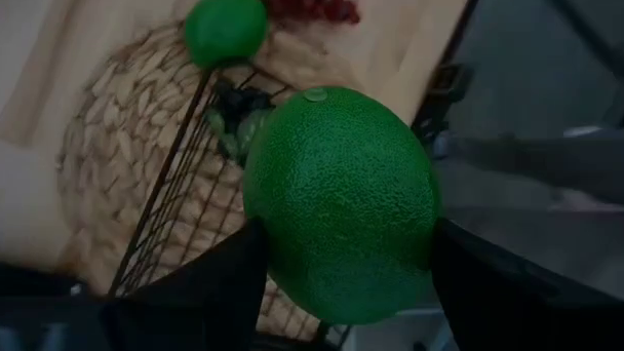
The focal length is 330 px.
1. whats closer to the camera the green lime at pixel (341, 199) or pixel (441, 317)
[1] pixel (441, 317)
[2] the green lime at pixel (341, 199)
2
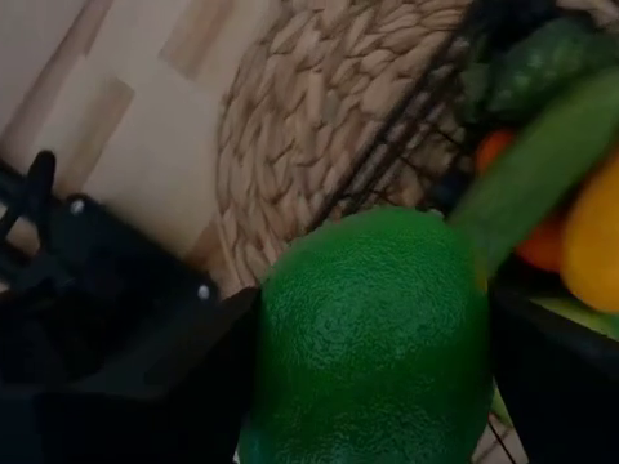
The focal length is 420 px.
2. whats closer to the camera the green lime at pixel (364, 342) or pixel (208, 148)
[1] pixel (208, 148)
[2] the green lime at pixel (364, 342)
2
